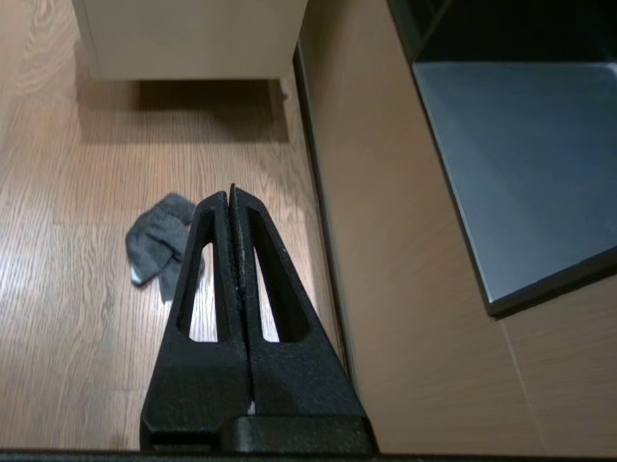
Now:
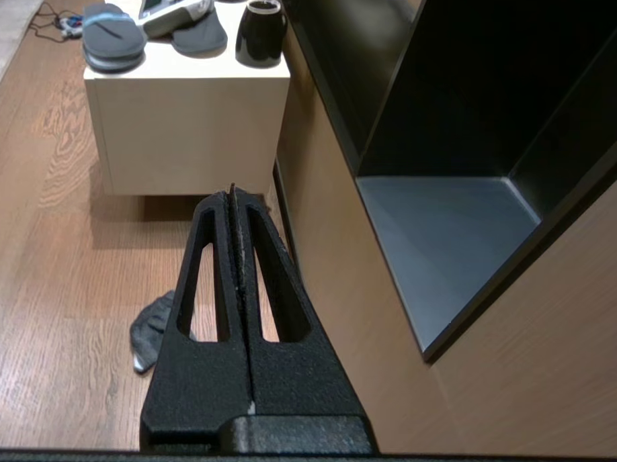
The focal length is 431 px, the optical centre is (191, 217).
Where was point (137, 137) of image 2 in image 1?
[127, 4]
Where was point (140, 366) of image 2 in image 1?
[138, 278]
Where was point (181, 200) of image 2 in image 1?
[182, 86]
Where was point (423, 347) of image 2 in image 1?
[490, 297]
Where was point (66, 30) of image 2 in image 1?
out of view
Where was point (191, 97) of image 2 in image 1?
out of view
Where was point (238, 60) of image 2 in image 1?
out of view
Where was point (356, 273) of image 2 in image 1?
[398, 187]
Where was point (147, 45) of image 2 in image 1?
out of view
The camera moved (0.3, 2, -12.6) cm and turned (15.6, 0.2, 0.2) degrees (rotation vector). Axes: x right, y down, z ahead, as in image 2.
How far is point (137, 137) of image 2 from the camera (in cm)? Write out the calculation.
Same point in image 1: (127, 4)
Lens distortion: small
With the camera's turn undone = (127, 4) rotated by (-15.6, -0.2, -0.2) degrees = (131, 136)
Disparity in x = 131 - 137 = -6 px, too small to triangulate
Depth by eye ~ 87.6 cm
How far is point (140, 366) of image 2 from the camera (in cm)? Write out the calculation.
Same point in image 1: (138, 278)
Lens distortion: small
With the camera's turn undone = (138, 278) rotated by (-15.6, -0.2, -0.2) degrees = (133, 406)
Disparity in y = 406 - 366 = 40 px
Pixels from centre = 406 - 217 = 189 px
Depth = (focal length * move down - pixels from centre * move ahead) / disparity = (431 * 2 - 189 * (-12.6)) / 40 = (862 - (-2381.4)) / 40 = 3243.4 / 40 = 81.1 cm
